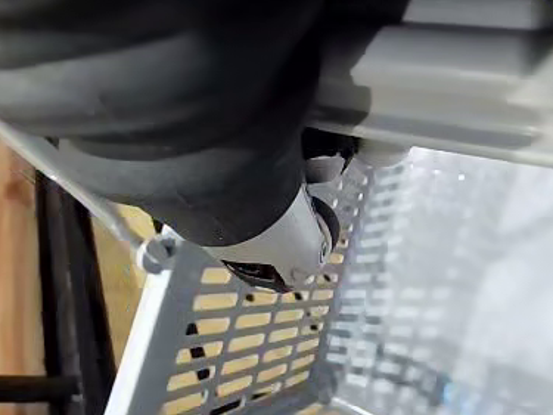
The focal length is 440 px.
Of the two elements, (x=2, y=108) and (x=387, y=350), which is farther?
(x=387, y=350)

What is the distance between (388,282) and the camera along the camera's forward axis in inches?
13.29

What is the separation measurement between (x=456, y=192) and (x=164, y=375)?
0.23m

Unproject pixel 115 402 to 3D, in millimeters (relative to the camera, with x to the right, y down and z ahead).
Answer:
(-74, 90, 211)

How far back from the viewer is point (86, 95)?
5.7cm

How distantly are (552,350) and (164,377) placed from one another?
9.39 inches

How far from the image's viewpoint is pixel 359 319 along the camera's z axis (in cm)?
34.3

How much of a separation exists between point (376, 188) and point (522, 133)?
287 mm

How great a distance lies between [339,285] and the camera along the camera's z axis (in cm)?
35.1

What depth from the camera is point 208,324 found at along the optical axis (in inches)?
9.31

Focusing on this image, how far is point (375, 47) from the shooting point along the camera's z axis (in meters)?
0.07

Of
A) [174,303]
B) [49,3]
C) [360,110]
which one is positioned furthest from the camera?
[174,303]

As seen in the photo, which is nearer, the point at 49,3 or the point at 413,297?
the point at 49,3

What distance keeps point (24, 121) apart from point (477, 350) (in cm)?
31.4

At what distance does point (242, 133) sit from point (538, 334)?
0.964 ft

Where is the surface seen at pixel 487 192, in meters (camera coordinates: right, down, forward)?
(0.150, -0.011, 0.306)

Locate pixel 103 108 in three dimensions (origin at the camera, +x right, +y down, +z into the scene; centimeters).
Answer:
(-2.1, -1.2, 5.8)

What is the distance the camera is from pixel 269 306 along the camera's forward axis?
271 millimetres

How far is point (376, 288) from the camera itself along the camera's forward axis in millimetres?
341

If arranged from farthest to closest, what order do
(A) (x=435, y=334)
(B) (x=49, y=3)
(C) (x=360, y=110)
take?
(A) (x=435, y=334) → (C) (x=360, y=110) → (B) (x=49, y=3)

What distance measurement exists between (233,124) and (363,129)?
0.02 meters

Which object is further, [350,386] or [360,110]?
[350,386]

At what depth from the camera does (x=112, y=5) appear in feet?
0.16
